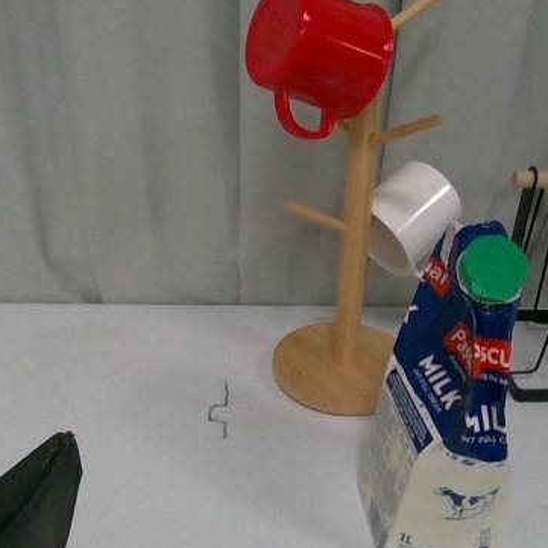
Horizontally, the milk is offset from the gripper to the right.
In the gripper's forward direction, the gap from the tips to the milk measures seventeen centimetres.
